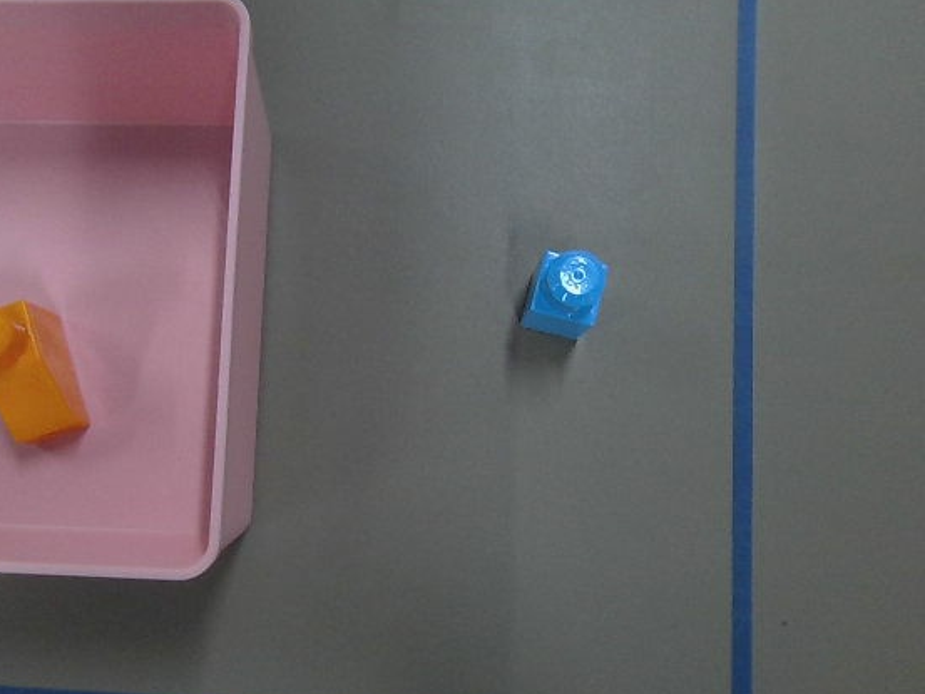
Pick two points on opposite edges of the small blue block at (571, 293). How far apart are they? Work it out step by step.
True span ≈ 3.3 cm
Edges: (533, 284), (599, 300)
Span in pixels = √((599 − 533)² + (300 − 284)²) = 68 px
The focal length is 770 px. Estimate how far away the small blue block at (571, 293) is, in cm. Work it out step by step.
Depth = focal length × true span / span in pixels = 770 × 3.3 / 68 = 37.4 cm
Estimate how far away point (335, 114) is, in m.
0.43
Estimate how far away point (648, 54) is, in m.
0.43
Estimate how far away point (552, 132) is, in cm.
42.1
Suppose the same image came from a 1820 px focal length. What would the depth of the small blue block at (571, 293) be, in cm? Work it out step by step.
Depth = focal length × true span / span in pixels = 1820 × 3.3 / 68 = 88.3 cm
